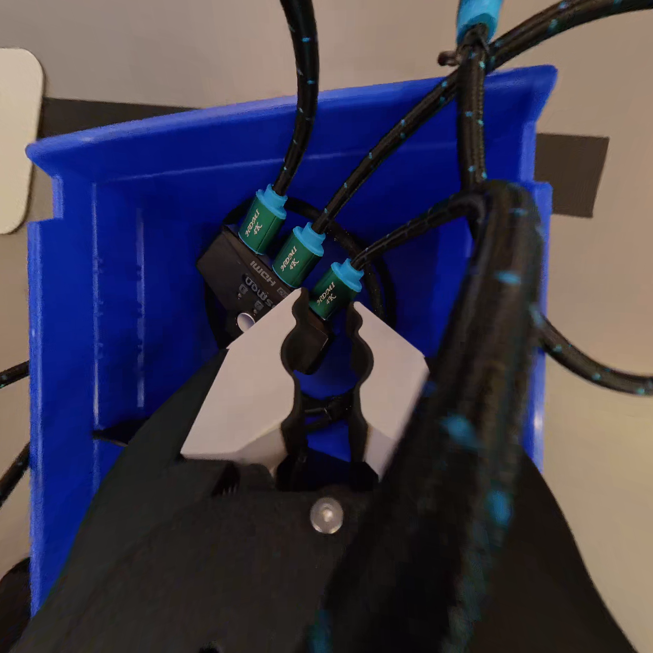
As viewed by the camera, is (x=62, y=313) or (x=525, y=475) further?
(x=62, y=313)

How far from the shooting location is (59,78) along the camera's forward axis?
0.248 metres

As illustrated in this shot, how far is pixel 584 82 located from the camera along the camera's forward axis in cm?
16.6

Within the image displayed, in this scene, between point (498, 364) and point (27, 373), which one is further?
point (27, 373)

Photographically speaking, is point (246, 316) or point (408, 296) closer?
point (246, 316)

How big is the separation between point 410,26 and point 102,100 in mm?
258

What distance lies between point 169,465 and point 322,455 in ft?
0.468

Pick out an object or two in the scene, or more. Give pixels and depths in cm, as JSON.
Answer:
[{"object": "blue plastic bin", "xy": [116, 282], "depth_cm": 15.8}, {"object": "small black HDMI switch", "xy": [233, 272], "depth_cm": 14.7}]

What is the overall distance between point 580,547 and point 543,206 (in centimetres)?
21.6

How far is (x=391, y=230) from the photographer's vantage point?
0.588 ft

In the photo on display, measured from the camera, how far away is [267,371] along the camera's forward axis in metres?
0.086

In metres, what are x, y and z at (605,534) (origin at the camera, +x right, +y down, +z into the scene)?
(0.172, 0.128, 0.169)

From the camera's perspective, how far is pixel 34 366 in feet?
0.419

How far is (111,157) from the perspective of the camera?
0.129 m

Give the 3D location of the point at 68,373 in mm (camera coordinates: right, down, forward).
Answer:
(-130, 24, 138)

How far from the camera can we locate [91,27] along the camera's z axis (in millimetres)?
239

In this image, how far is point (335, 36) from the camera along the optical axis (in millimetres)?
196

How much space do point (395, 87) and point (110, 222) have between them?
0.158 metres
